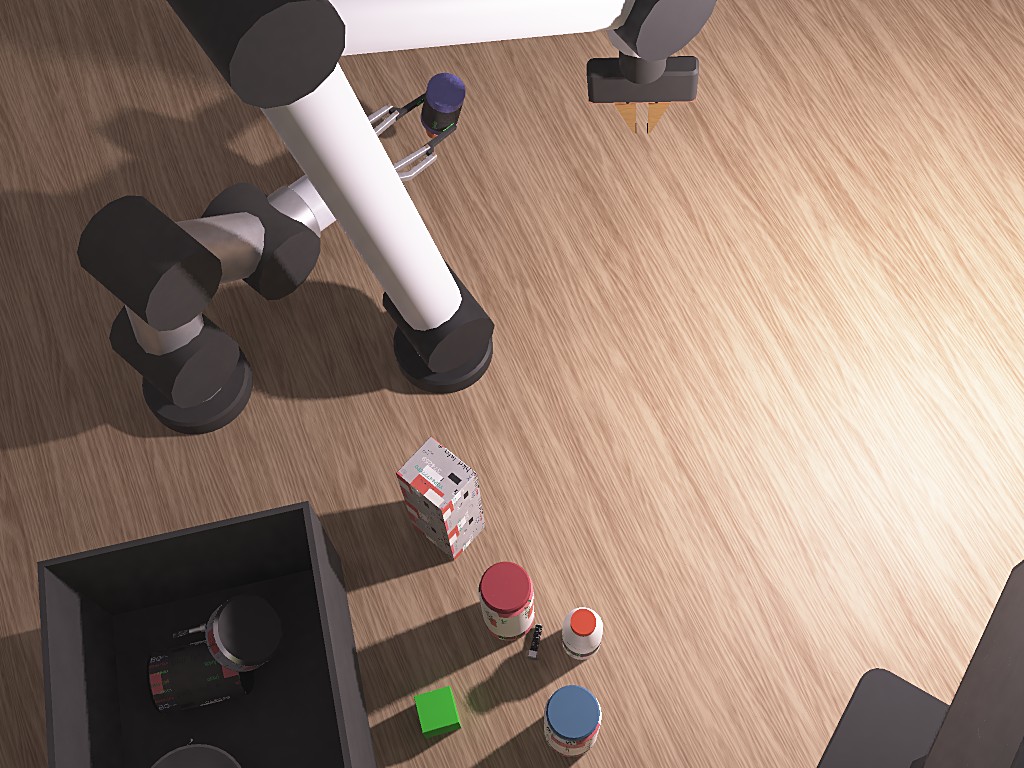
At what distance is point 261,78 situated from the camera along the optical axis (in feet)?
2.96

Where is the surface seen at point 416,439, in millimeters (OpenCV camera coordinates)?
(-128, 75, 1544)

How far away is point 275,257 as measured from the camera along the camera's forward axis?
1.47 metres

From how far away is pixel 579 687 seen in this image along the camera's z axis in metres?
1.27

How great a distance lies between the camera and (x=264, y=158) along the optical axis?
5.738ft

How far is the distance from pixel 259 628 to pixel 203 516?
0.23 m

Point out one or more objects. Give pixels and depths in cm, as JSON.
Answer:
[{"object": "bolt", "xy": [535, 643], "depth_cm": 141.0}, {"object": "jar", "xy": [507, 600], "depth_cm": 130.2}]

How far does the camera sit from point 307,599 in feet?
4.76

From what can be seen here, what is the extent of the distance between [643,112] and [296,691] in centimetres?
98.7

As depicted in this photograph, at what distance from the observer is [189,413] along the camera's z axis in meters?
1.53

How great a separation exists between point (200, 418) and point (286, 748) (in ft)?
1.45

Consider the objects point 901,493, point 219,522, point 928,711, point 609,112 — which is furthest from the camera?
point 609,112

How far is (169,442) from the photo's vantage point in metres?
1.55

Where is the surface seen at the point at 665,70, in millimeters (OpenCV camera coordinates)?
(174, -354, 1300)

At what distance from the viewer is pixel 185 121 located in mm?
1783

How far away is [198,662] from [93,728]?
132 mm

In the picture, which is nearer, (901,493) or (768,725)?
(768,725)

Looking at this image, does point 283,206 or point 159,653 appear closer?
point 159,653
